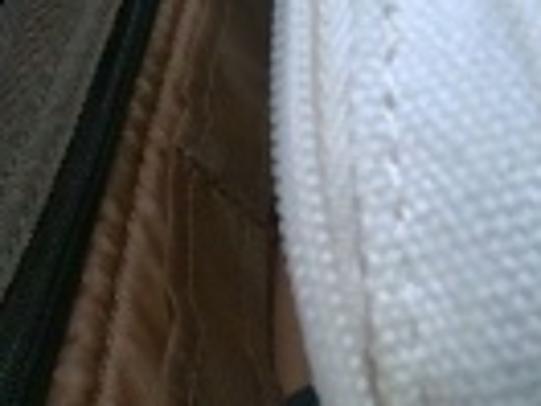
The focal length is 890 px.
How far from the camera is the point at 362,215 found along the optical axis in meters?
0.068

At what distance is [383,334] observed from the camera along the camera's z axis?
0.064 m

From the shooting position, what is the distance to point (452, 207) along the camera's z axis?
66 millimetres

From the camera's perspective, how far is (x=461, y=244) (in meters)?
0.065

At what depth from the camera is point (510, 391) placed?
0.200 feet

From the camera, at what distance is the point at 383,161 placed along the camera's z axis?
6.8 cm
